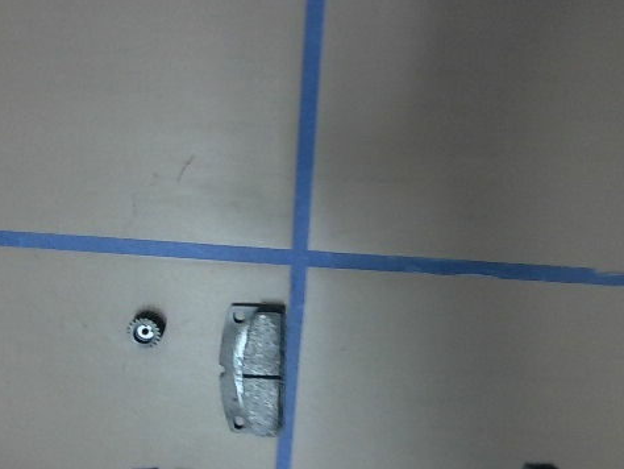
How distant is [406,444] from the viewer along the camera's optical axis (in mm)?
399

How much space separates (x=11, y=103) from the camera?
0.349 metres

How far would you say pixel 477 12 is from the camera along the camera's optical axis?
1.097 ft

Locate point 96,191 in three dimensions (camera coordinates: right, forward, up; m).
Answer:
(-0.128, 0.361, 0.025)

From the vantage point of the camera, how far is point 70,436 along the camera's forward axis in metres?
0.401

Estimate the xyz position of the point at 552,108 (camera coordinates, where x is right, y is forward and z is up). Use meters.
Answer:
(0.133, 0.346, 0.069)

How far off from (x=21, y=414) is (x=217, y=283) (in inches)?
6.50

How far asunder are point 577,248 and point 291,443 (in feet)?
0.710

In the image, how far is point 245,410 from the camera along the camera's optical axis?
0.384 metres

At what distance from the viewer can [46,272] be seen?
37.3cm

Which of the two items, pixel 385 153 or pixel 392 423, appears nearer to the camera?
pixel 385 153

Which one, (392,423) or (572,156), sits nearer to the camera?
(572,156)

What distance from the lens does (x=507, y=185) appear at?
0.357 m

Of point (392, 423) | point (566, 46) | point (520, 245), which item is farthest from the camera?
point (392, 423)

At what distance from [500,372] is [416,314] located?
0.066 meters

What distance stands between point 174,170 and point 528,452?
0.289m

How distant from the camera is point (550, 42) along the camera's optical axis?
0.338 m

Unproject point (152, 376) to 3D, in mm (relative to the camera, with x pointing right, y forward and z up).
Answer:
(-104, 389, -92)

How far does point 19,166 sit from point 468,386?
0.306 meters

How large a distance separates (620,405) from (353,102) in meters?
0.255

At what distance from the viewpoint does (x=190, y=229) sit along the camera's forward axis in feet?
1.200

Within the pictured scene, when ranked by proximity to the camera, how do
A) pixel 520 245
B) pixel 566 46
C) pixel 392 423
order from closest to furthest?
pixel 566 46
pixel 520 245
pixel 392 423

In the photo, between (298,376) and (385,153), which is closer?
(385,153)
